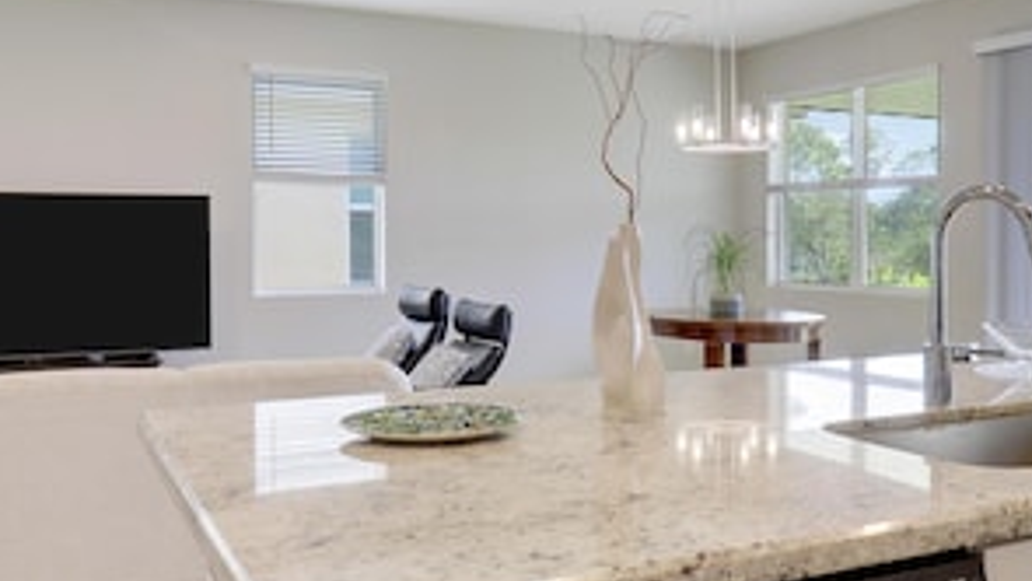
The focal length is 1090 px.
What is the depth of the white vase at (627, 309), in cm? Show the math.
Edge pixels: (615, 229), (649, 417)
Actual size: about 30.7 cm
Size in the image = sqrt((649 - 615)^2 + (417 - 229)^2) = 191 px
Depth = focal length * actual size / size in the image = 1090 * 30.7 / 191 = 175.2 cm
